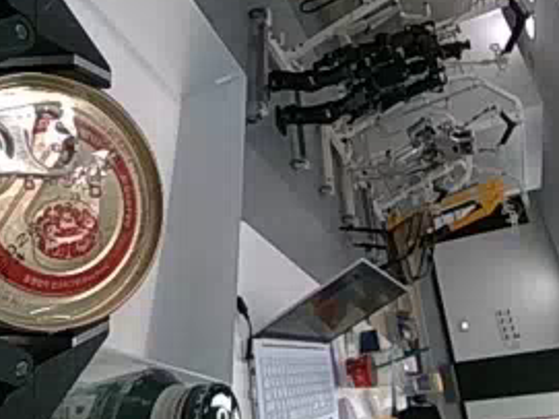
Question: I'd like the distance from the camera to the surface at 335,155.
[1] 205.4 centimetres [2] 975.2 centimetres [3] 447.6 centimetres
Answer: 3

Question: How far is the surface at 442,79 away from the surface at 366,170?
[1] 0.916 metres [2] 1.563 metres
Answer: 2

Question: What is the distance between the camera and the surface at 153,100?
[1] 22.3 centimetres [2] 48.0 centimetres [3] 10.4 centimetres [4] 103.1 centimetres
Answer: 2

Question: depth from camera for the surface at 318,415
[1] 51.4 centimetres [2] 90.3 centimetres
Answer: 2

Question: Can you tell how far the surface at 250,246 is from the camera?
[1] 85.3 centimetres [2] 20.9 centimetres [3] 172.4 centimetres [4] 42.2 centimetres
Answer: 1

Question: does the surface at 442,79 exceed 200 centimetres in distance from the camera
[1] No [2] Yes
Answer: 2

